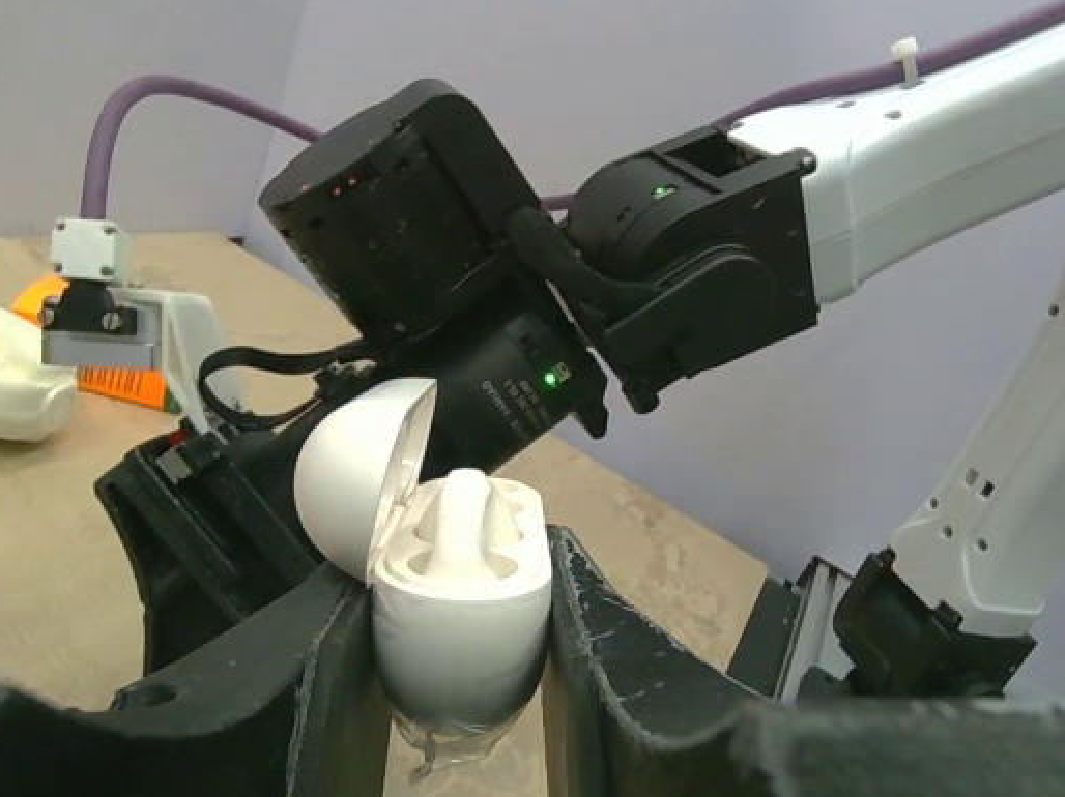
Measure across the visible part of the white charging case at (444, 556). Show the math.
Real span ≈ 4.8 cm
Opposite edges: (363, 394), (519, 707)
Span in pixels = √((519 − 363)² + (707 − 394)²) = 350 px
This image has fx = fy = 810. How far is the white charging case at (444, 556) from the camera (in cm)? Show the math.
Distance from the camera = focal length × real span ÷ span in pixels = 810 × 4.8 ÷ 350 = 11.1 cm
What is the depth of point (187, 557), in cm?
24.0
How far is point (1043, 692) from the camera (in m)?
0.687
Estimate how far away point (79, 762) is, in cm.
4.0
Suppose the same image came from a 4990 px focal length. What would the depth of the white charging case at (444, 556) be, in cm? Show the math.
Distance from the camera = focal length × real span ÷ span in pixels = 4990 × 4.8 ÷ 350 = 68.4 cm
